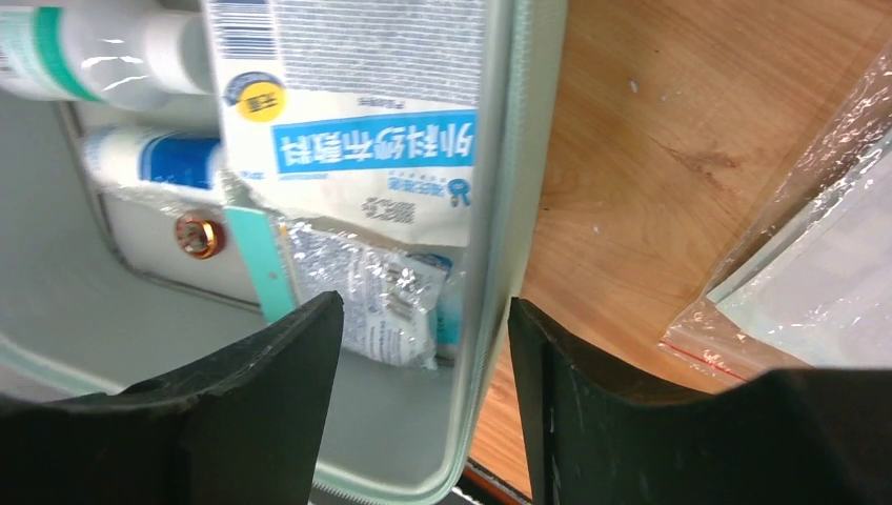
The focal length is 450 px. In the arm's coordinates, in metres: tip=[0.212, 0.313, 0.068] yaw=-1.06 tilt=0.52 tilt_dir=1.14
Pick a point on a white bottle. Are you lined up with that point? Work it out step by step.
White bottle: pixel (156, 162)
Going straight down, the gripper lands at: (444, 273)
Error right in the image ≈ -0.131 m
Error up in the image ≈ 0.031 m
Image right, in the arm's axes = (cos(yaw), sin(yaw)) = (cos(-1.06), sin(-1.06)) = (0.489, -0.872)
Image up, in the arm's axes = (-sin(yaw), cos(yaw)) = (0.872, 0.489)
Move = error right * image right + error up * image up = -0.131 * (0.489, -0.872) + 0.031 * (0.872, 0.489) = (-0.037, 0.129) m
New position = tip + move = (0.212, 0.313) + (-0.037, 0.129) = (0.175, 0.442) m
Distance to move = sqrt((-0.037)^2 + 0.129^2) = 0.134 m
Lined up (within 0.02 m)? 0.134 >= 0.02, so no
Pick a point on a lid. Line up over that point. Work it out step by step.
Lid: pixel (175, 46)
Going straight down, the gripper lands at: (444, 273)
Error right in the image ≈ -0.096 m
Error up in the image ≈ 0.077 m
Image right, in the arm's axes = (cos(yaw), sin(yaw)) = (cos(-1.06), sin(-1.06)) = (0.489, -0.872)
Image up, in the arm's axes = (-sin(yaw), cos(yaw)) = (0.872, 0.489)
Move = error right * image right + error up * image up = -0.096 * (0.489, -0.872) + 0.077 * (0.872, 0.489) = (0.020, 0.121) m
New position = tip + move = (0.212, 0.313) + (0.020, 0.121) = (0.232, 0.434) m
Distance to move = sqrt(0.020^2 + 0.121^2) = 0.123 m
Lined up already (within 0.02 m)? 0.123 >= 0.02, so no
